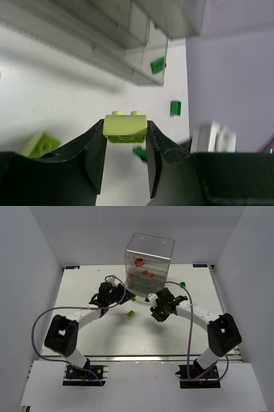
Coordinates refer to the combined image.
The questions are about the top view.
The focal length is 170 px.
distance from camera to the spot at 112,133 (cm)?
12.5 cm.
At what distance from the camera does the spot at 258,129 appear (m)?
Its depth is about 0.628 m.
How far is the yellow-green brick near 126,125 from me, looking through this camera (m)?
0.126 m, roughly.
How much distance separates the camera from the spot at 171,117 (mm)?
572 mm.
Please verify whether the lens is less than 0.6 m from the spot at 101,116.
yes
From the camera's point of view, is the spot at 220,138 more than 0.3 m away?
no
